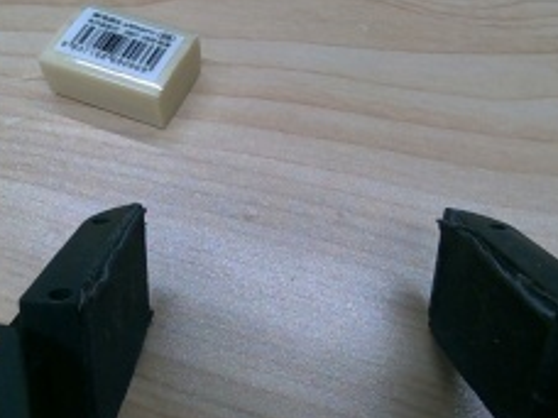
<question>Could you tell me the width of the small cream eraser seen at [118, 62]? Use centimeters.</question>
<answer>2.3</answer>
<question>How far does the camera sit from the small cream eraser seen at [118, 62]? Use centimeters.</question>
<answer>12.3</answer>
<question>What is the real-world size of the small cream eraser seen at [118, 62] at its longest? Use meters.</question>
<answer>0.034</answer>
